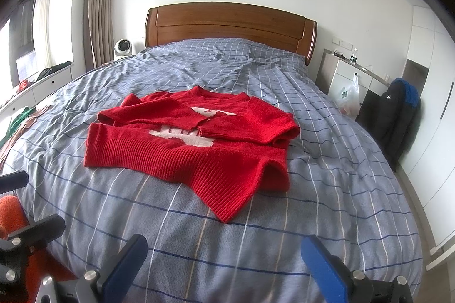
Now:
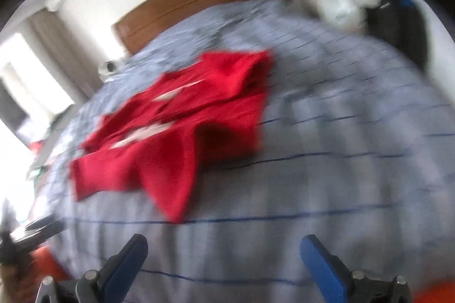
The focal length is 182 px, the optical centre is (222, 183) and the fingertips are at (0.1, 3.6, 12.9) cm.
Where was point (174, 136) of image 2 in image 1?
[236, 158]
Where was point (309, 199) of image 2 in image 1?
[314, 228]
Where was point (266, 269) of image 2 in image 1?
[286, 265]
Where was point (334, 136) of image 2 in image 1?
[329, 196]
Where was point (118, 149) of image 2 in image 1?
[165, 141]
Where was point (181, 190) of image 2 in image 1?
[237, 199]
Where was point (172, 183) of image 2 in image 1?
[225, 192]
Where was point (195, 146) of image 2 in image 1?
[262, 174]
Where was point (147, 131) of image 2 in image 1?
[190, 136]
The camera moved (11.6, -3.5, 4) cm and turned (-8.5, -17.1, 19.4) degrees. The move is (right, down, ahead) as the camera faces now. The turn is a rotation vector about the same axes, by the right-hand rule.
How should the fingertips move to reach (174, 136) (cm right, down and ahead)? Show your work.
Same point in image 1: (236, 158)
Lens distortion: small
Without the rotation = (236, 158) rotated by (8.5, 17.1, -19.4) degrees = (279, 114)
Parallax in x = 279 − 174 = 105 px
Pixels from centre = 279 − 222 = 57 px
Depth = (focal length × move right − pixels from centre × move ahead) ÷ parallax = (182 × 11.6 − 57 × 4) ÷ 105 = (2111.2 − 228) ÷ 105 = 1883.2 ÷ 105 = 17.9 cm
Right of the camera ≈ -5.0 cm
Down from the camera ≈ -4.9 cm
Offset = (right, down, depth) − fingertips = (-5.0, -4.9, 17.9) − (0.1, 3.6, 12.9) = (-5.1, -8.5, 5.0) cm
If I closed now, would that point be between the fingertips? no
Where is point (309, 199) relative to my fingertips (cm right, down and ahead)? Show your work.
Same point in image 1: (314, 228)
Lens distortion: too large to triangulate
Estimated depth ≈ 12.9 cm
Right of the camera ≈ 6.7 cm
Down from the camera ≈ 1.2 cm
Offset = (right, down, depth) − fingertips = (6.7, 1.2, 12.9) − (0.1, 3.6, 12.9) = (6.6, -2.4, 0.0) cm
If I closed now, would that point be between the fingertips? no
